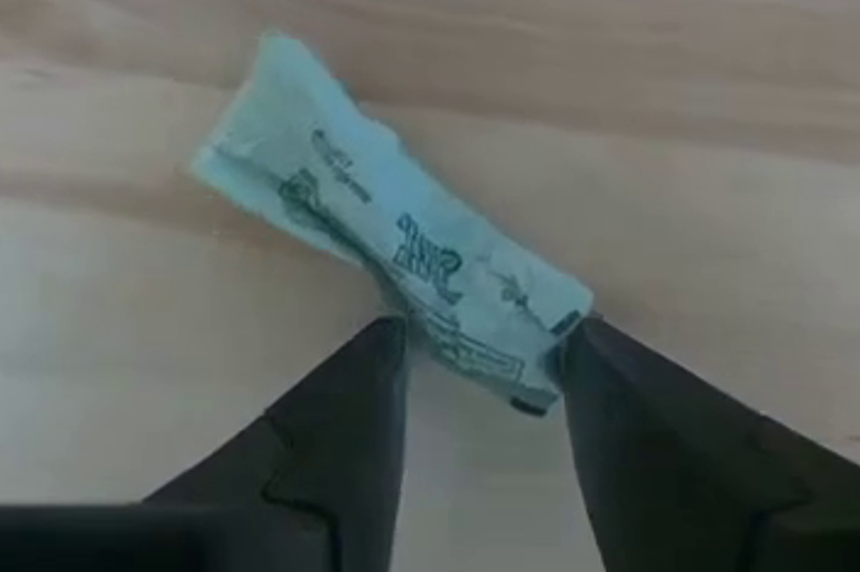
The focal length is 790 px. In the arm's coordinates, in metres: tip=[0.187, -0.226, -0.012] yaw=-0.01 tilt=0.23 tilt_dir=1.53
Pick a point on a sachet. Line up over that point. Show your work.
Sachet: at (360, 231)
Spot straight below the gripper: (487, 344)
Gap right in the image ≈ -0.017 m
Gap up in the image ≈ 0.016 m
Image right, in the arm's axes = (cos(yaw), sin(yaw)) = (cos(-0.01), sin(-0.01)) = (1.000, -0.010)
Image up, in the arm's axes = (-sin(yaw), cos(yaw)) = (0.010, 1.000)
Move = gap right * image right + gap up * image up = -0.017 * (1.000, -0.010) + 0.016 * (0.010, 1.000) = (-0.017, 0.016) m
Goal = tip + move = (0.187, -0.226) + (-0.017, 0.016) = (0.170, -0.210) m
Length of the move = sqrt((-0.017)^2 + 0.016^2) = 0.023 m
Lined up before the move (within 0.02 m)? 0.023 >= 0.02, so no
